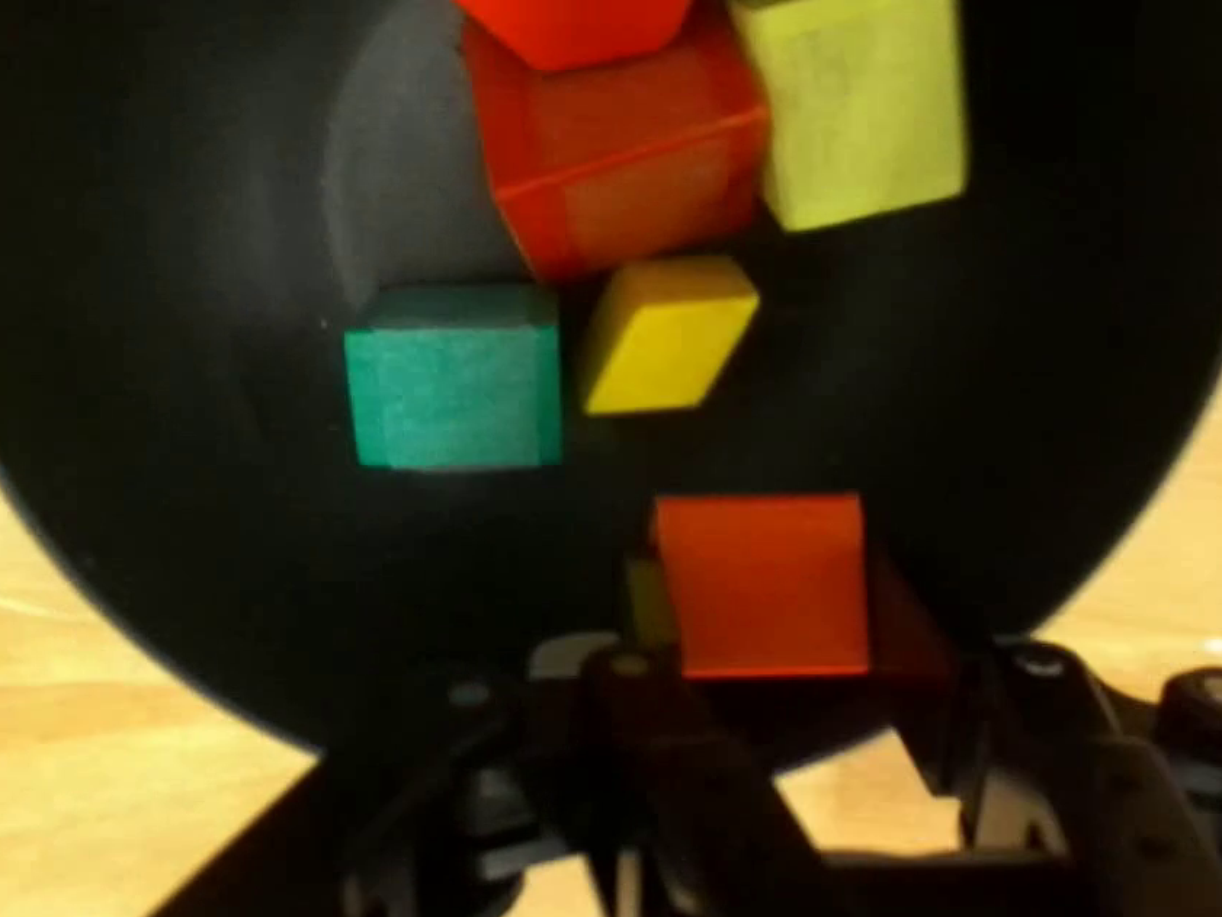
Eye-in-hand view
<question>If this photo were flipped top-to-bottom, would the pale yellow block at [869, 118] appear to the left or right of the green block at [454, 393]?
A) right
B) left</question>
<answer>A)</answer>
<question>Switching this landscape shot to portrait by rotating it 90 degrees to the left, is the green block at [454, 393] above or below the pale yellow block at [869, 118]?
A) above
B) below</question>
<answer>B)</answer>
